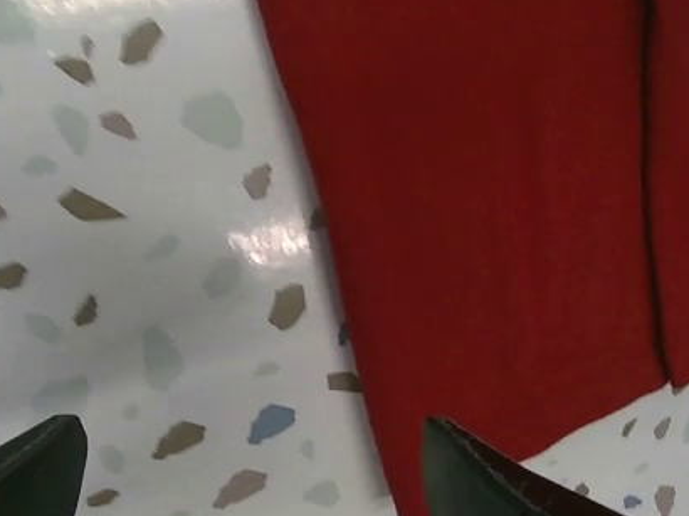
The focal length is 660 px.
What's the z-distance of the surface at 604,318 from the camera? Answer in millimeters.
Approx. 267 mm
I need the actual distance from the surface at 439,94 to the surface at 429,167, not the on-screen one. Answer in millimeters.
Approx. 23 mm
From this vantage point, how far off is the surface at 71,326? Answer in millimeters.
Approx. 189 mm
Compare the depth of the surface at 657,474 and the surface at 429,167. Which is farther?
The surface at 657,474
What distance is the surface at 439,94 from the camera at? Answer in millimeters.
Approx. 216 mm
